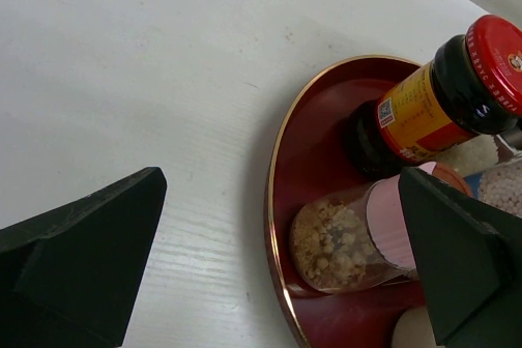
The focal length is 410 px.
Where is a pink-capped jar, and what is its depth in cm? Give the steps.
Pixel: (349, 244)
Edge pixels: (338, 191), (364, 288)
Span in pixels = √((364 − 338)² + (288 − 191)²) = 100 px
True span ≈ 6.0 cm
Distance = focal length × true span ÷ span in pixels = 410 × 6.0 ÷ 100 = 24.6 cm
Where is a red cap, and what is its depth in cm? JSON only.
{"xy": [505, 59], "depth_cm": 22.4}
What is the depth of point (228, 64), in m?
0.303
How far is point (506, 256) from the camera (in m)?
0.075
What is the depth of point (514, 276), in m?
0.073
